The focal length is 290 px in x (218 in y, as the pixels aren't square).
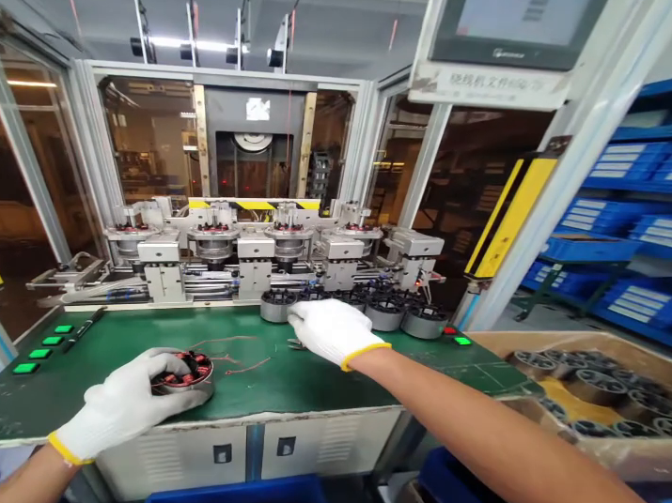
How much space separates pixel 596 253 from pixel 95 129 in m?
2.782

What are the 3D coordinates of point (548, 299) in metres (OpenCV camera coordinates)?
(1.690, 0.549, 2.845)

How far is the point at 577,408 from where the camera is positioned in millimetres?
609

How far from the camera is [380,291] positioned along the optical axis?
0.600 metres

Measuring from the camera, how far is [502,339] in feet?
2.201

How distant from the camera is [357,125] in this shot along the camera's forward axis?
3.664 feet

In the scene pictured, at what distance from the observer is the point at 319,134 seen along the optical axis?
1562 mm

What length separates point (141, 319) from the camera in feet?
1.613

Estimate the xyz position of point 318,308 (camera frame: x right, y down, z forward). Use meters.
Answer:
(-0.021, 0.090, 0.346)

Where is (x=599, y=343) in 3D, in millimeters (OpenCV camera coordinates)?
(533, 261, 731)

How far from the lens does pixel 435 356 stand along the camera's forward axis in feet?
1.573

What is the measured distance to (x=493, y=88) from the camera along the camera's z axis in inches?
18.17

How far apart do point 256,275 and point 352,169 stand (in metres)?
0.845

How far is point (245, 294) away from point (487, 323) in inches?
19.47

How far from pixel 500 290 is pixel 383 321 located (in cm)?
24.5

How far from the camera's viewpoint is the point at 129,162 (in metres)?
5.665

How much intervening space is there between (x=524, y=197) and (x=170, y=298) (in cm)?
61.0
